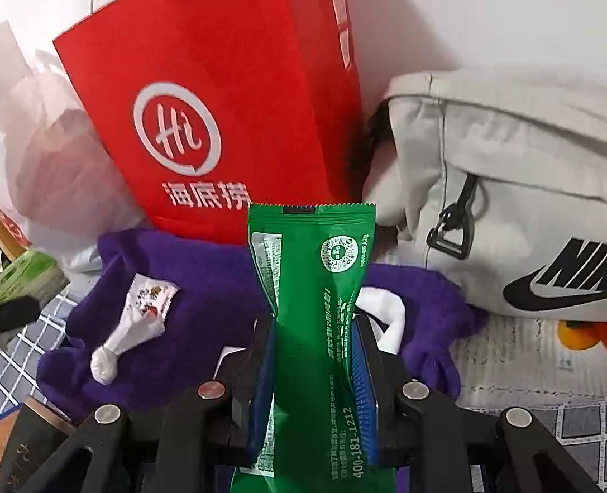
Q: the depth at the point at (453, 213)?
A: around 8.7 inches
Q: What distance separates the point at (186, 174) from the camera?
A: around 10.8 inches
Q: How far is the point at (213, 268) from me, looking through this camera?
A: around 12.8 inches
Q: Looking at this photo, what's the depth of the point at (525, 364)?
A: around 8.4 inches
